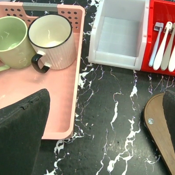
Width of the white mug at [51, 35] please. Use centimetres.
Roughly 8 centimetres.

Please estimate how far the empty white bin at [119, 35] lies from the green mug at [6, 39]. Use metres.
Somewhere around 0.27 metres.

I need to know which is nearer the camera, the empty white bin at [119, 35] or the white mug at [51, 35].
That's the white mug.

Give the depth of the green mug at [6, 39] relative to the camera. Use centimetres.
It's 42 centimetres away.

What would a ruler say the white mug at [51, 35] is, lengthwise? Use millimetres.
That's around 118 millimetres.

